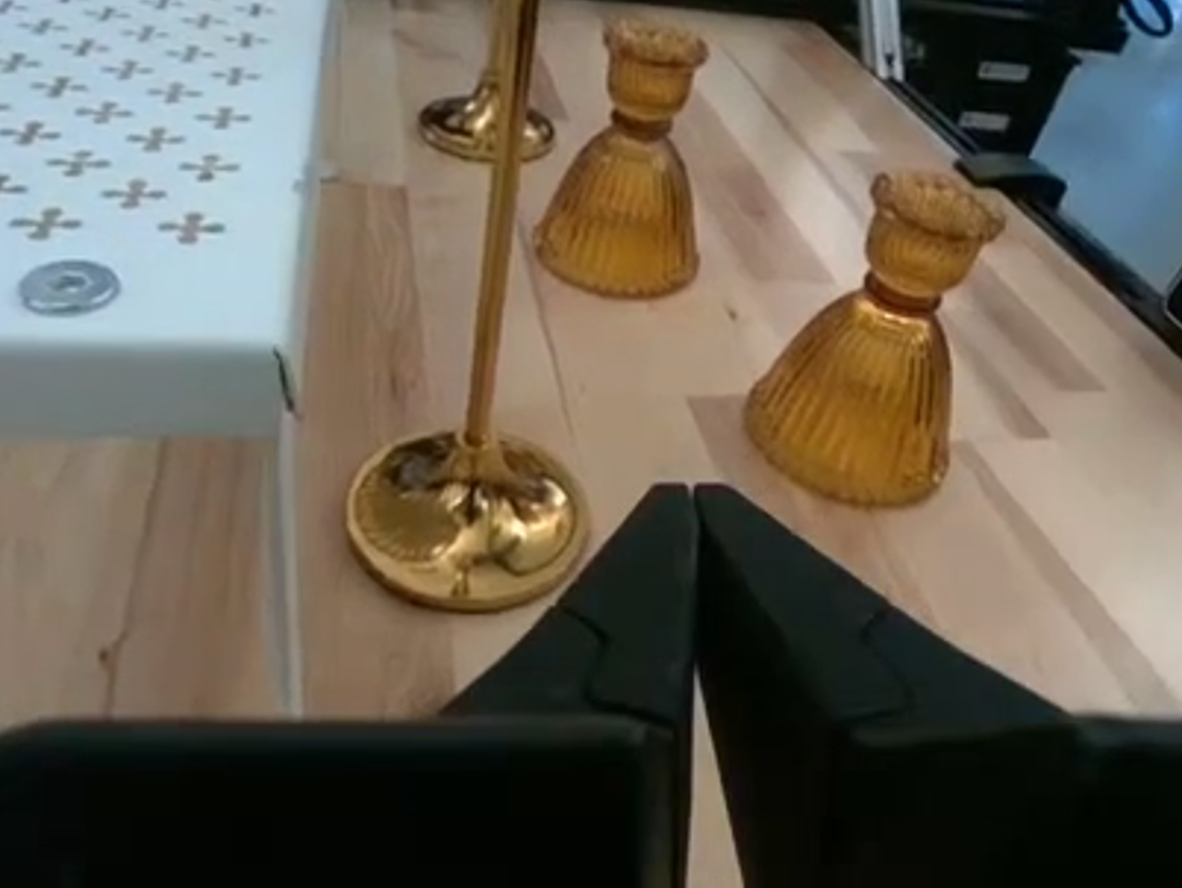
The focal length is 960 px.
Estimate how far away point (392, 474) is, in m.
0.282
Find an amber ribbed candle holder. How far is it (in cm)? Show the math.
Pixel: (613, 236)
Edge pixels: (615, 295), (626, 22)
Apparent span = sqrt((626 - 615)**2 + (295 - 22)**2) = 273 px
Actual span ~ 10.9 cm
Depth = focal length * actual span / apparent span = 960 * 10.9 / 273 = 38.3 cm
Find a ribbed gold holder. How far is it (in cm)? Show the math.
Pixel: (848, 404)
Edge pixels: (815, 488), (983, 202)
Apparent span = sqrt((983 - 815)**2 + (488 - 202)**2) = 332 px
Actual span ~ 10.5 cm
Depth = focal length * actual span / apparent span = 960 * 10.5 / 332 = 30.4 cm
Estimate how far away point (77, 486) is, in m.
0.274
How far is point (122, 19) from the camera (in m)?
0.176
